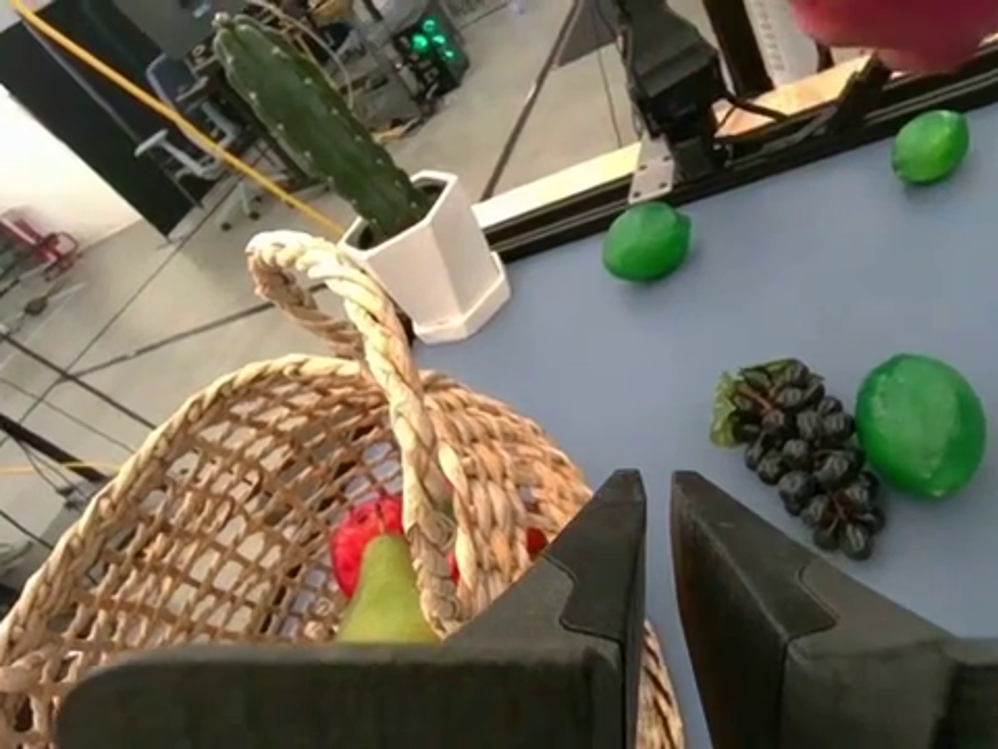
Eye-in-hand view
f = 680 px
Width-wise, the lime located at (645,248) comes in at 3.0 inches.
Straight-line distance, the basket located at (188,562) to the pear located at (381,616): 4.8 inches.
